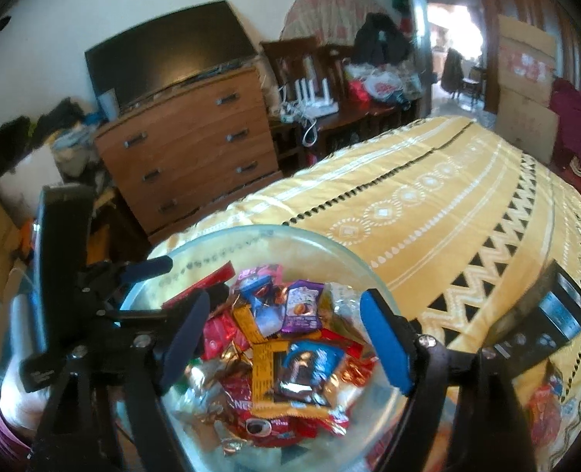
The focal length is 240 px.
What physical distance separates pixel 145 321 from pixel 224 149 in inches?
41.72

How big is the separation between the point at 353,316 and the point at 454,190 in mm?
492

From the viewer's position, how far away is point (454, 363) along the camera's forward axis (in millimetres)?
61

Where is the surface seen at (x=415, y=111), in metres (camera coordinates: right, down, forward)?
(1.063, -1.044, 1.609)

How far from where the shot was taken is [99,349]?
8.0cm

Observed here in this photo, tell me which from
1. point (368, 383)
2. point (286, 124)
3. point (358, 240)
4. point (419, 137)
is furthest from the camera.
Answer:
point (286, 124)

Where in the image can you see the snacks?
[281,348]

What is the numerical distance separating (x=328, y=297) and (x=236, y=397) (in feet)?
0.585

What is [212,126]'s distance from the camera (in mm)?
950

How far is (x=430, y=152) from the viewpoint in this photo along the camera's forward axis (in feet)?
2.128

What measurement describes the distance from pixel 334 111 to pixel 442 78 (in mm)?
3313

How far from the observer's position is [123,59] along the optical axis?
71.1 cm

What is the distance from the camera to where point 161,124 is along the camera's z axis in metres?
0.814

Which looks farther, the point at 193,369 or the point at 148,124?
the point at 148,124

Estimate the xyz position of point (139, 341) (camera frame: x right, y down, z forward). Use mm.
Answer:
(-55, 39, 69)

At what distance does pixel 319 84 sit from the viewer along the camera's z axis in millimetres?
1254

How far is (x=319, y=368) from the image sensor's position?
18.8 centimetres

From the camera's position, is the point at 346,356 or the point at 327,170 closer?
the point at 346,356
